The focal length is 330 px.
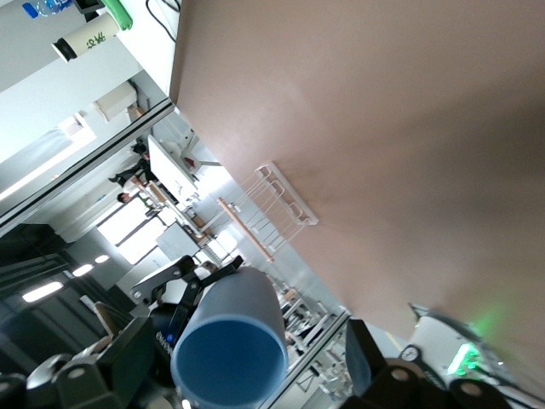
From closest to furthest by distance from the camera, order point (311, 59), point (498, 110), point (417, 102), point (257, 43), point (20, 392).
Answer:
point (20, 392) < point (498, 110) < point (417, 102) < point (311, 59) < point (257, 43)

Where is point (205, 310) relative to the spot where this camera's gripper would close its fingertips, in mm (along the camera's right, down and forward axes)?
(-52, 35, 135)

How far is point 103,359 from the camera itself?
11.4cm

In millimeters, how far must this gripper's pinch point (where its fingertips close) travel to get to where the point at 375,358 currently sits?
67

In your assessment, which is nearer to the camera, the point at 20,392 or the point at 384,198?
the point at 20,392

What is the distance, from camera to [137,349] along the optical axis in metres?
0.133

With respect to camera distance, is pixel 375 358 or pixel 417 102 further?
pixel 417 102

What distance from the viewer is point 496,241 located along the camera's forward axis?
496mm

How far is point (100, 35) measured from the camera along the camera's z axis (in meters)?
1.075

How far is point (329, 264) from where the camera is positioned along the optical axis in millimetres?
1208

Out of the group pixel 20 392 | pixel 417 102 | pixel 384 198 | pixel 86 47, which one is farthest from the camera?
pixel 86 47

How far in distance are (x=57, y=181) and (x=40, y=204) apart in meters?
0.097

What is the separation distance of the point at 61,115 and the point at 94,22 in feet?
6.816

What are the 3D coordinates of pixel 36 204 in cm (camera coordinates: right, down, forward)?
(-78.2, -0.6, 107.0)

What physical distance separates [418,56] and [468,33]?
62mm

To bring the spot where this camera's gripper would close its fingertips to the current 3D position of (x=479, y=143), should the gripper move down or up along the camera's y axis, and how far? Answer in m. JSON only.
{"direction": "up", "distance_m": 0.136}

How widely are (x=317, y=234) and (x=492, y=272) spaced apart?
584 mm

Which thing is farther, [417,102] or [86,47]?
[86,47]

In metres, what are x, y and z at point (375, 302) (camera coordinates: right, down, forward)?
(0.344, 0.333, 1.126)

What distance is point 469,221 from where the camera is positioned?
510 millimetres

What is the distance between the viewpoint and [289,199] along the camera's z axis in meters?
1.023

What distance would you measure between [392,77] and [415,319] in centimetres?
77.6

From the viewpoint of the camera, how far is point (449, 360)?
0.754 metres

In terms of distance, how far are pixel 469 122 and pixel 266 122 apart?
1.579 feet

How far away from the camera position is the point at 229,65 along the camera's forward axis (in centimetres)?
73.2

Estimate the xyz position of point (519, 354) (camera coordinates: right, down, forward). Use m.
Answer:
(0.498, 0.301, 0.664)

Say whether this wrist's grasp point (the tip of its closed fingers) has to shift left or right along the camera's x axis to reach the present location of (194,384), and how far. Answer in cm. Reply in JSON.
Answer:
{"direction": "left", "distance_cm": 5.7}
